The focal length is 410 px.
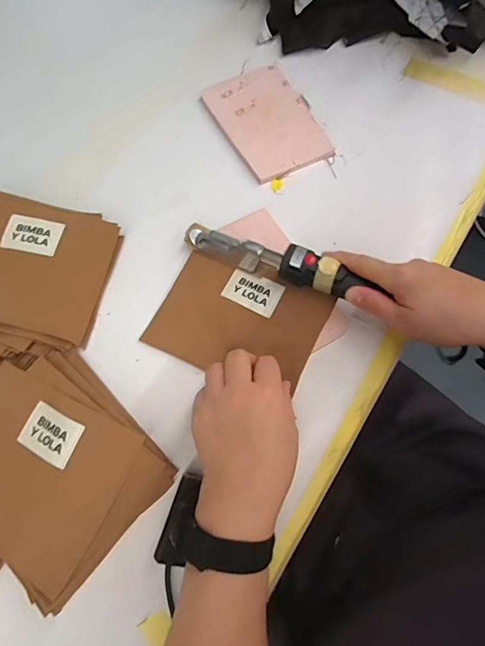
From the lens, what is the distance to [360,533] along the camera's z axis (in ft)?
1.393

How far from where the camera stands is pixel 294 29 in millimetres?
576

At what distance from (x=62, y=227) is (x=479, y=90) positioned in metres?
0.557

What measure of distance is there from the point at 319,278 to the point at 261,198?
0.495ft

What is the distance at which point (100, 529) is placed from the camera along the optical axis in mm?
342

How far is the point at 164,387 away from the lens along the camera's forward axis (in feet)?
1.350

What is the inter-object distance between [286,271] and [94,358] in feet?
0.709

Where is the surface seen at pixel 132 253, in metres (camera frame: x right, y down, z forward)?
(-0.126, -0.079, 0.465)

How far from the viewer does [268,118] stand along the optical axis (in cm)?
53.2

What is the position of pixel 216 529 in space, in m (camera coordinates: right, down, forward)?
(-0.018, 0.147, 0.289)

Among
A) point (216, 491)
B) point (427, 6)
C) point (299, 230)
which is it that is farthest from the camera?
point (427, 6)

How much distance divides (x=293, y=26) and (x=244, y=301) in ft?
1.398

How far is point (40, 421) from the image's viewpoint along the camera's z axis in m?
0.382

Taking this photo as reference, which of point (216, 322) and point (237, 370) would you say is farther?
point (216, 322)

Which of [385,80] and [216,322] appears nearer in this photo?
[216,322]

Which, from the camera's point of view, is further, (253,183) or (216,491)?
(253,183)

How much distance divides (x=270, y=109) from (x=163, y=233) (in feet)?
0.745

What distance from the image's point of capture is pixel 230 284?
1.444 ft

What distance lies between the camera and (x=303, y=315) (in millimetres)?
417

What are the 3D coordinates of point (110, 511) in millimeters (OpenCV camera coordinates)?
(-113, 161, 348)

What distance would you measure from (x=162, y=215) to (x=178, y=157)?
0.087m

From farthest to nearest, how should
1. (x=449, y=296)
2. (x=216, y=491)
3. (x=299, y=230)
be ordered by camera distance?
(x=299, y=230) → (x=449, y=296) → (x=216, y=491)

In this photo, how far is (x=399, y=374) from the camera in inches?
25.44
